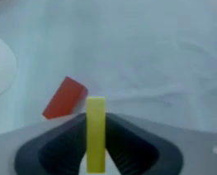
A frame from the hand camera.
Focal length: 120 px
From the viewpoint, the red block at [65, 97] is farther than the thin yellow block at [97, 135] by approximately 4.7 cm.
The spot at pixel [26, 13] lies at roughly 23.2 cm from the camera.
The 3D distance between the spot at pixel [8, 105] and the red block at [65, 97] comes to 12.3 cm.
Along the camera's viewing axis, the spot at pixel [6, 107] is 18.2 cm out.
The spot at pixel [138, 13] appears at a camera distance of 22.0 cm.
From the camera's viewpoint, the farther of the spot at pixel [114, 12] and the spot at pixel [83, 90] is the spot at pixel [114, 12].
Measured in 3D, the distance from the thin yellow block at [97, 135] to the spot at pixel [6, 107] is 18.2 cm.
